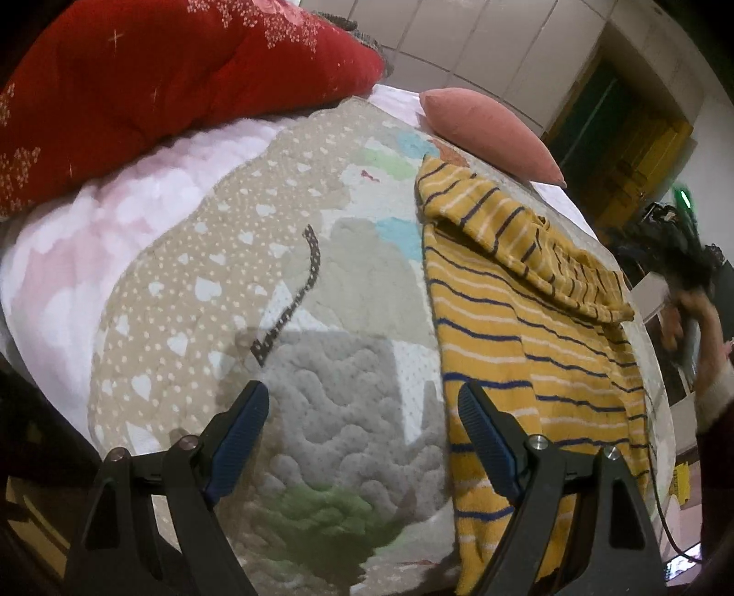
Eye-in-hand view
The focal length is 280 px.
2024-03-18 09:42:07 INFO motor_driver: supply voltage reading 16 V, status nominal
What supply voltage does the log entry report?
16 V
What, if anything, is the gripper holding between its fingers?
The gripper does not appear to be holding anything.
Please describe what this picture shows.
The picture shows a gripper's view of a bed with a patterned quilt, on which lies a striped knitted garment or cloth, with cushions and bedding around it and a person's hand at the right edge.
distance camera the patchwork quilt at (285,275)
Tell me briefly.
Looks like 0.178 metres.
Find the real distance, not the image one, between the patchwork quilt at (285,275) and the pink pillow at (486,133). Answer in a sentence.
I'd say 0.621 metres.
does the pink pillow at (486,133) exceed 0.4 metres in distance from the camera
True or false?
True
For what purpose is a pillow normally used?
Supporting the head during rest
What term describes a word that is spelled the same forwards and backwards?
Such a word is called a palindrome.
